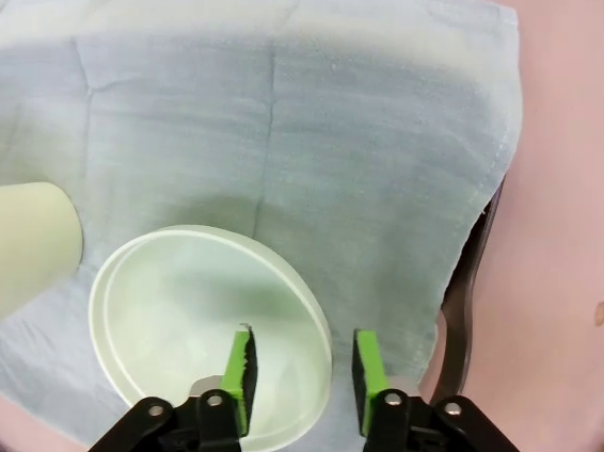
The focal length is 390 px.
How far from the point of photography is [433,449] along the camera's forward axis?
0.089 m

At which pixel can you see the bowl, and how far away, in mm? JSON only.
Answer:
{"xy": [184, 313], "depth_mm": 169}

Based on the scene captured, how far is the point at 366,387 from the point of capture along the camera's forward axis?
10.8 centimetres

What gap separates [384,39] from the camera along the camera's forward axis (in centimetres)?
14.6

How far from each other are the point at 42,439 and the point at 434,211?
433 mm

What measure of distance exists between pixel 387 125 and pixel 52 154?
7.73 inches

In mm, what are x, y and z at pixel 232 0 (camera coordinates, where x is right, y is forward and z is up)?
(-31, 156, 104)

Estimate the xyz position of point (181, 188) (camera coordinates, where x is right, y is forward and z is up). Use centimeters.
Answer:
(-6.2, 19.5, 2.0)

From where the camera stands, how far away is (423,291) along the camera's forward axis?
0.563 ft

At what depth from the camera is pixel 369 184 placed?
0.174 m

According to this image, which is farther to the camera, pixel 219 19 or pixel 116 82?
pixel 116 82

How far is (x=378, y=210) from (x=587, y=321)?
0.143 m

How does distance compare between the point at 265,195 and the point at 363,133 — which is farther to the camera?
the point at 265,195

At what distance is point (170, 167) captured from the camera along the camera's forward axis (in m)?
0.193

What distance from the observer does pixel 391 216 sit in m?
0.173

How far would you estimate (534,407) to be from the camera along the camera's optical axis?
0.194 metres

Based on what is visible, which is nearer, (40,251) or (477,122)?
(477,122)

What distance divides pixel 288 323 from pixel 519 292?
0.400 feet
